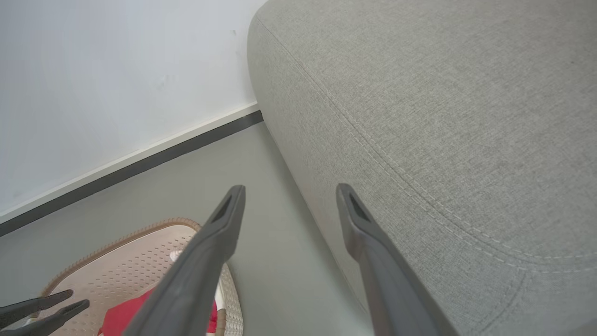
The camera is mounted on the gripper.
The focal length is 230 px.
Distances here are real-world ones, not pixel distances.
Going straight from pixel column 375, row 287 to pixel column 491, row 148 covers 12.1 cm.
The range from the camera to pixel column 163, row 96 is 52.5 cm.
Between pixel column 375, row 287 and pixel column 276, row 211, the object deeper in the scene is pixel column 276, row 211.
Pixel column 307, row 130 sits 23.8 cm from the camera.
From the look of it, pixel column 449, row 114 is 14.9 cm from the camera.
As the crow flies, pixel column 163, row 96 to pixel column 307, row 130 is 44.9 cm.
